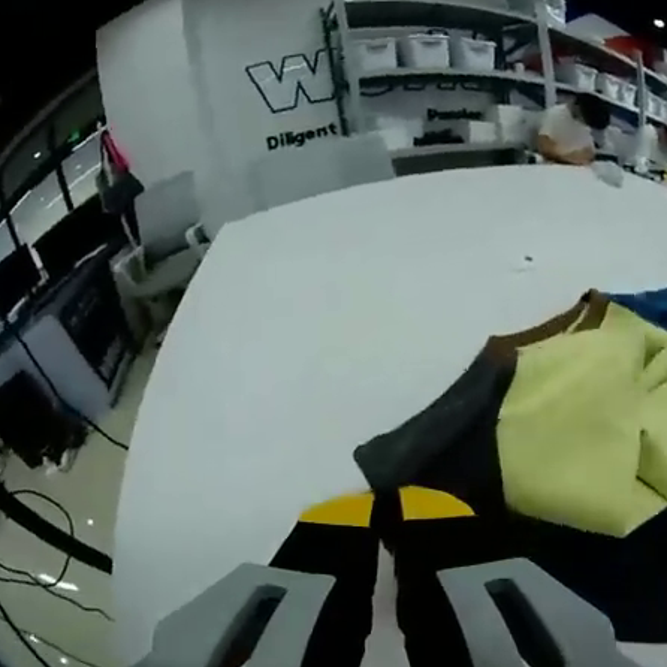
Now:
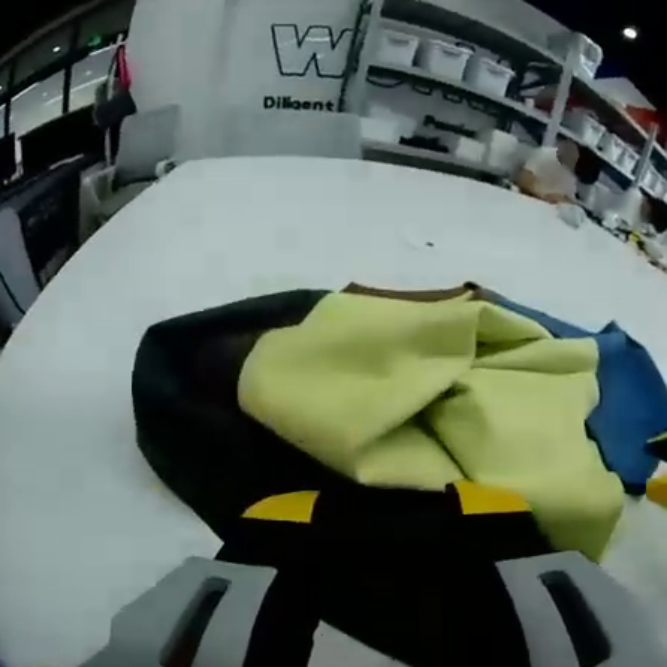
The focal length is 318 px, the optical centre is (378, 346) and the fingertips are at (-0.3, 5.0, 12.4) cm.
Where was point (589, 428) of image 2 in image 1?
out of view
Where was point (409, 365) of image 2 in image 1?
[612, 416]
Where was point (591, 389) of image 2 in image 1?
out of view
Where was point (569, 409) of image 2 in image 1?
out of view
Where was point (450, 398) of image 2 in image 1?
[643, 434]
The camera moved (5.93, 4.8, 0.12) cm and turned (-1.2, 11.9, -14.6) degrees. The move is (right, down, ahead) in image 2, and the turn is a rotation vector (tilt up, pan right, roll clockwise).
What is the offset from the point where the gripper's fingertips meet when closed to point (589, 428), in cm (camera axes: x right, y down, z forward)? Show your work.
Same point in image 1: out of view, so can't triangulate
Depth by eye ≈ 19.5 cm
Right of the camera ≈ 16.0 cm
Down from the camera ≈ 6.2 cm
Offset = (right, down, depth) - fingertips = (16.0, 6.2, 19.5) - (-0.3, 5.0, 12.4) = (16.3, 1.2, 7.1) cm
If I closed now, would that point be between the fingertips? no
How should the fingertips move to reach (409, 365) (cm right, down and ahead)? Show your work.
Same point in image 1: (612, 416)
Lens distortion: too large to triangulate
Depth by eye ≈ 15.1 cm
Right of the camera = (x - centre x) × depth / focal length = (409 - 378) × 15.1 / 318 = 1.5 cm
Down from the camera = (y - centre y) × depth / focal length = (365 - 346) × 15.1 / 318 = 0.9 cm
Offset = (right, down, depth) - fingertips = (1.5, 0.9, 15.1) - (-0.3, 5.0, 12.4) = (1.8, -4.1, 2.7) cm
If I closed now, would that point be between the fingertips? no
